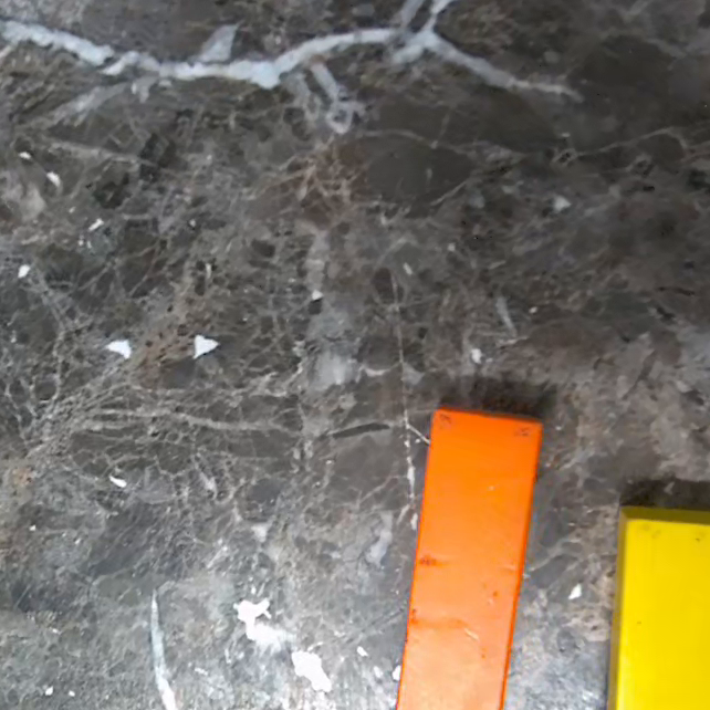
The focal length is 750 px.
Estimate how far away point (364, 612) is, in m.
0.227
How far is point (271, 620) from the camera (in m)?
0.233
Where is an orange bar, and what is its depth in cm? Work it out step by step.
Pixel: (480, 465)
Endpoints: (413, 575), (519, 590)
Size in the image = sqrt((519 - 413)**2 + (590 - 575)**2) = 107 px
Actual size ~ 2.9 cm
Depth = focal length * actual size / size in the image = 750 * 2.9 / 107 = 20.3 cm
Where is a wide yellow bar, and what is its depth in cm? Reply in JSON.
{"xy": [679, 552], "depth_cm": 19.2}
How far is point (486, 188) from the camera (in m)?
0.210
